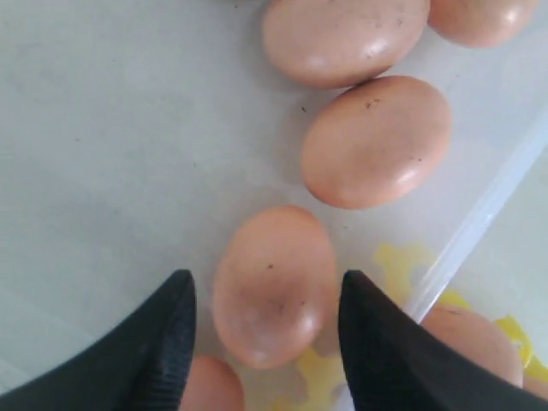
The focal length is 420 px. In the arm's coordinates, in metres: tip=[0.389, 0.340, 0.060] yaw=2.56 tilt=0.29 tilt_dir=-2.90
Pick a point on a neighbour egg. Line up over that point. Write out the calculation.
Neighbour egg: at (468, 333)
Where the gripper would land: (263, 287)
Offset right in the picture: about 0.063 m
Offset up in the picture: about -0.014 m
Picture right, in the arm's axes = (cos(yaw), sin(yaw)) = (cos(2.56), sin(2.56)) = (-0.836, 0.549)
Picture up, in the arm's axes = (-sin(yaw), cos(yaw)) = (-0.549, -0.836)
Move = offset right * picture right + offset up * picture up = 0.063 * (-0.836, 0.549) + (-0.014) * (-0.549, -0.836) = (-0.045, 0.046) m
Target = tip + move = (0.389, 0.340) + (-0.045, 0.046) = (0.344, 0.386) m
Length of the move = sqrt((-0.045)^2 + 0.046^2) = 0.064 m
Already lined up (within 0.02 m)? 0.064 >= 0.02, so no
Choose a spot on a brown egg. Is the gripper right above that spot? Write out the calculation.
Brown egg: at (379, 139)
Where the gripper would land: (263, 287)
Offset right in the picture: about 0.036 m
Offset up in the picture: about 0.046 m
Picture right, in the arm's axes = (cos(yaw), sin(yaw)) = (cos(2.56), sin(2.56)) = (-0.836, 0.549)
Picture up, in the arm's axes = (-sin(yaw), cos(yaw)) = (-0.549, -0.836)
Move = offset right * picture right + offset up * picture up = 0.036 * (-0.836, 0.549) + 0.046 * (-0.549, -0.836) = (-0.055, -0.019) m
Target = tip + move = (0.389, 0.340) + (-0.055, -0.019) = (0.334, 0.321) m
Length of the move = sqrt((-0.055)^2 + (-0.019)^2) = 0.058 m
Lined up (within 0.02 m)? 0.058 >= 0.02, so no
